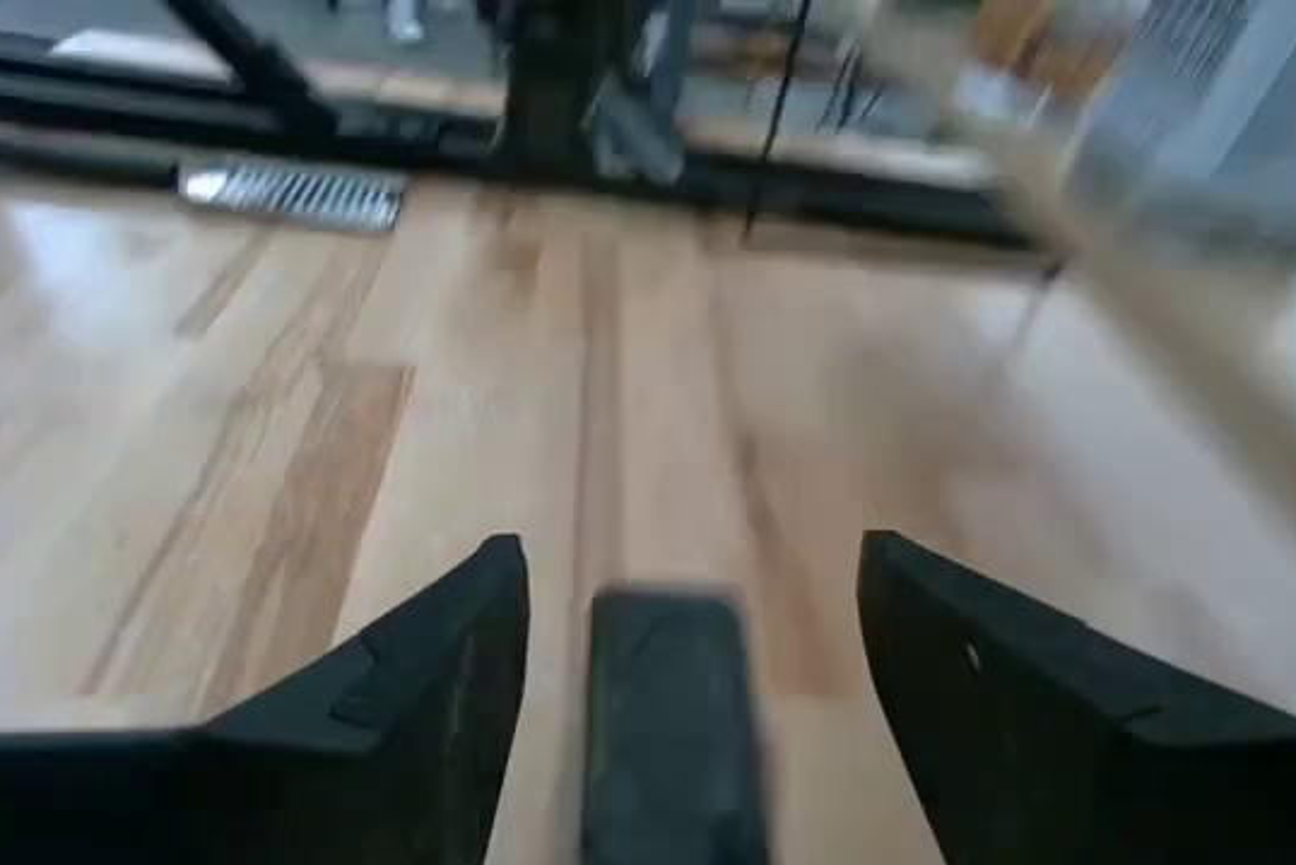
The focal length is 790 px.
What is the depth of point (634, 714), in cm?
13.5
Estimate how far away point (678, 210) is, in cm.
49.5
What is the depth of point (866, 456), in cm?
33.2
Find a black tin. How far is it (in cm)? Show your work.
Location: (668, 721)
Edge pixels: (586, 727), (757, 727)
Apparent span = 757 − 586 = 171 px
Actual span ≈ 3.0 cm
Distance = focal length × actual span ÷ apparent span = 790 × 3.0 ÷ 171 = 13.9 cm
